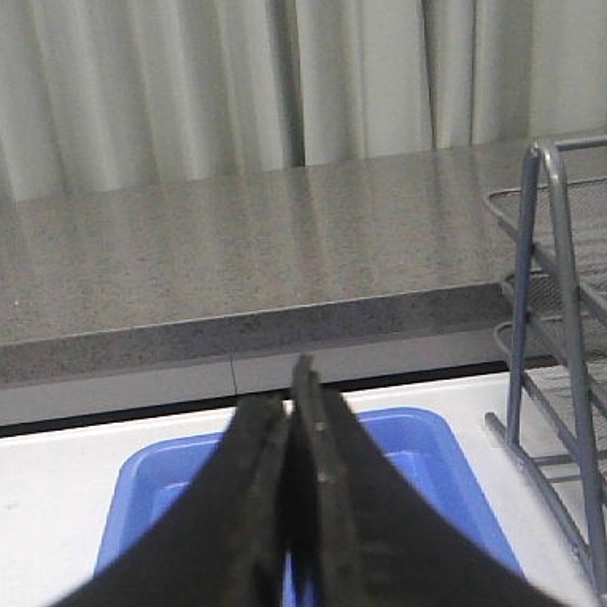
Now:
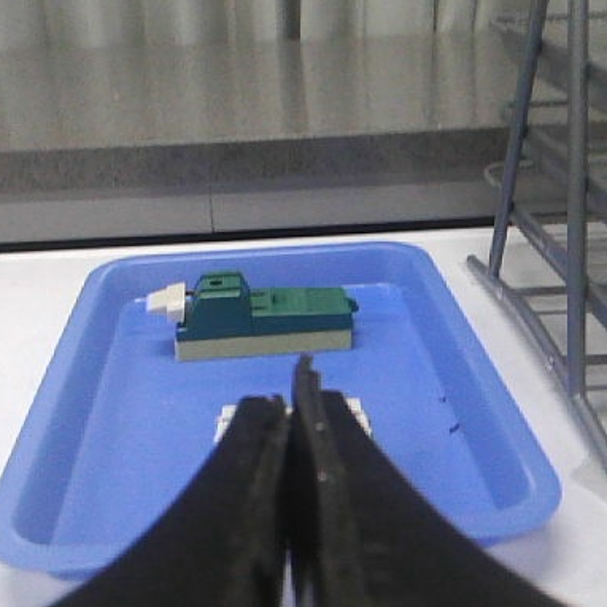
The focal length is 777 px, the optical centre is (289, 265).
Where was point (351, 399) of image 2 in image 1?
hidden
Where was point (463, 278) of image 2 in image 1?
[483, 440]
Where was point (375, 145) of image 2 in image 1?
[386, 305]
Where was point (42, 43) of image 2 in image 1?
[61, 188]
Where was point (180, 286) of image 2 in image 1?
hidden
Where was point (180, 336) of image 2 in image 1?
hidden
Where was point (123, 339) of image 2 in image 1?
hidden
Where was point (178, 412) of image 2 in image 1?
out of view
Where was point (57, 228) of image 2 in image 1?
[87, 404]
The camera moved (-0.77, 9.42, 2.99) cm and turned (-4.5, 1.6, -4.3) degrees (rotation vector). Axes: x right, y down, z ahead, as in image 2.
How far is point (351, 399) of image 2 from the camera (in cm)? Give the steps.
Same point in image 1: hidden, so can't triangulate
Depth ≈ 46.0 cm
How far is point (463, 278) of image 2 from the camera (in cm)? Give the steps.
Same point in image 1: (483, 440)
Lens distortion: small
Corrected for the turn = (483, 440) rotated by (4.5, -1.6, 4.3) degrees = (446, 389)
Disparity in y = 389 - 278 = 111 px
Pixels from centre = 389 - 265 = 124 px
Depth = (focal length * move down - pixels from centre * move ahead) / disparity = (777 * 9.42 - 124 * 2.99) / 111 = (7319.34 - 370.76) / 111 = 6948.58 / 111 = 62.6 cm
